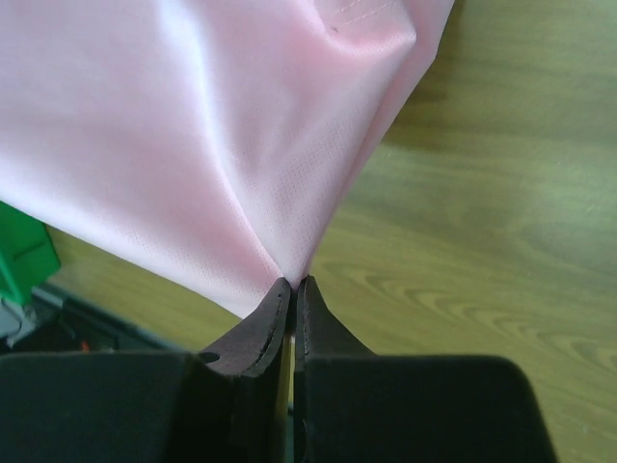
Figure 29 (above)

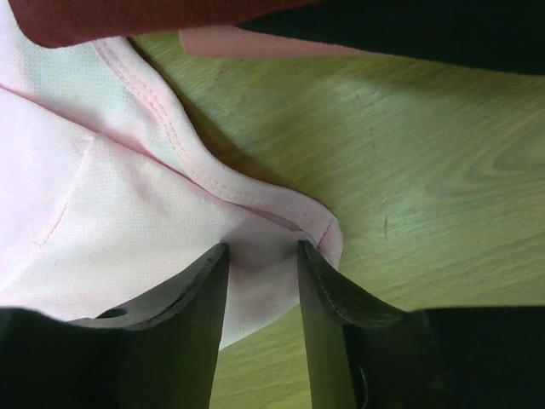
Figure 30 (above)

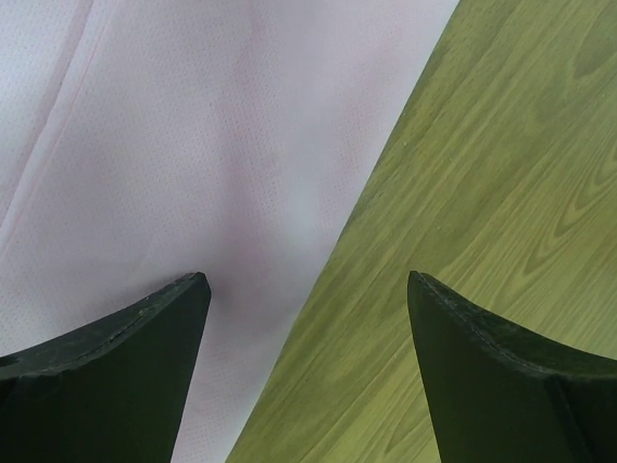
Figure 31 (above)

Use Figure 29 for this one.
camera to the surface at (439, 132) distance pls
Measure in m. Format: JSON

{"result_m": 0.215}

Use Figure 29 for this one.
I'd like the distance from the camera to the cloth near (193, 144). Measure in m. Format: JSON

{"result_m": 0.188}

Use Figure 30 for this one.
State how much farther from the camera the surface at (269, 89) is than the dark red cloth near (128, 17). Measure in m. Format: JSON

{"result_m": 0.053}

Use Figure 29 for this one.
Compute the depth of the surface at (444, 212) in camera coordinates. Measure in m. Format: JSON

{"result_m": 0.235}

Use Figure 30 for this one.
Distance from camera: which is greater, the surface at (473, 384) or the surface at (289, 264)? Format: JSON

{"result": "surface at (289, 264)"}

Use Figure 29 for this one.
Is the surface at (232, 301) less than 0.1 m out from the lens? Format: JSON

{"result": false}

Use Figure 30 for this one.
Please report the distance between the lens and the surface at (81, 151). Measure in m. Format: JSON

{"result_m": 0.146}

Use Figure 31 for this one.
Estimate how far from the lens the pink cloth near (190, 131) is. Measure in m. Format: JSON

{"result_m": 0.139}

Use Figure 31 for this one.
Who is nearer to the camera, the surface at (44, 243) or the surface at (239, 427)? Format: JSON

{"result": "surface at (44, 243)"}

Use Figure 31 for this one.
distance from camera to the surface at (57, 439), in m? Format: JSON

{"result_m": 0.067}

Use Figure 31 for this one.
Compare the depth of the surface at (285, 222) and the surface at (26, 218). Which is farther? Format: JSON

{"result": "surface at (285, 222)"}

